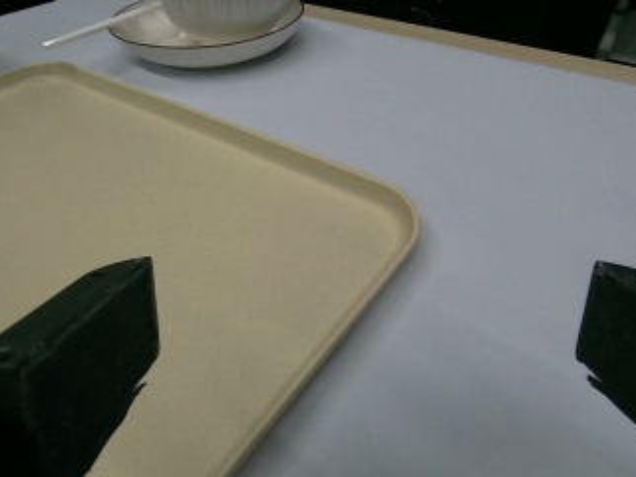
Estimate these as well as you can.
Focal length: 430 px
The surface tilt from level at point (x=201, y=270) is 1 degree.
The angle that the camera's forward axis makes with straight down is 44 degrees.
